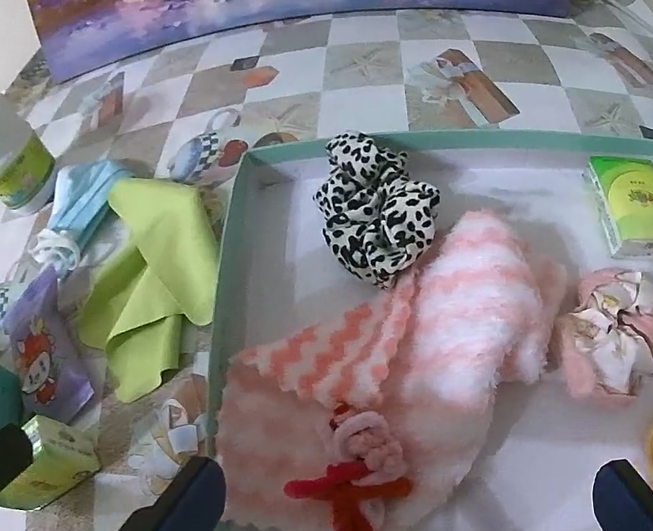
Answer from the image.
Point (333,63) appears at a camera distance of fourteen inches.
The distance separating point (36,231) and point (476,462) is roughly fourteen inches.
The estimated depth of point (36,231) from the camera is twelve inches.
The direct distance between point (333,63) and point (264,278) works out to eight inches.
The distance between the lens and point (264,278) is ten inches.
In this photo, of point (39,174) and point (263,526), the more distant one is point (39,174).
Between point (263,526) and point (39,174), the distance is thirteen inches.
